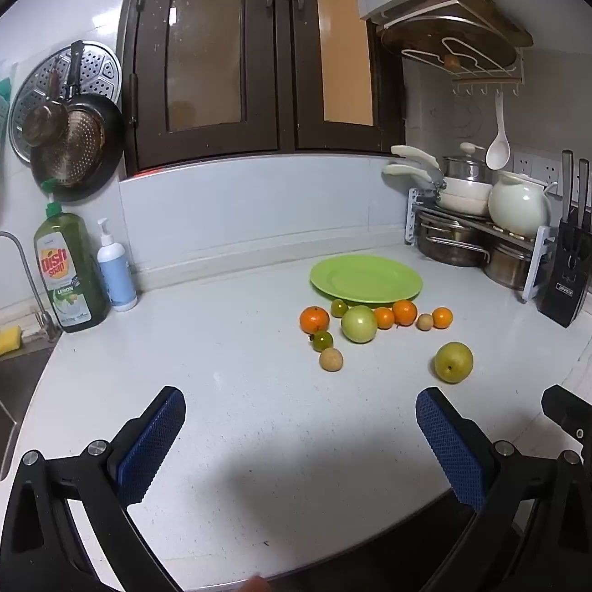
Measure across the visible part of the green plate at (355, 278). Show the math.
True size ≈ 21.6 cm
Edges: (311, 272), (422, 286)
Size in the image = sqrt((422 - 311)^2 + (286 - 272)^2) = 112 px
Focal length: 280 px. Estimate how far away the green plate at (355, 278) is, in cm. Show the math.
Depth = focal length * true size / size in the image = 280 * 21.6 / 112 = 54.0 cm
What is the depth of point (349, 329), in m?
0.36
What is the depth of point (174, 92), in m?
0.44
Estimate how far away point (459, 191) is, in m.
0.55
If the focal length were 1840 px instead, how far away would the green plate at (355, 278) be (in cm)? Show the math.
Depth = focal length * true size / size in the image = 1840 * 21.6 / 112 = 354.9 cm
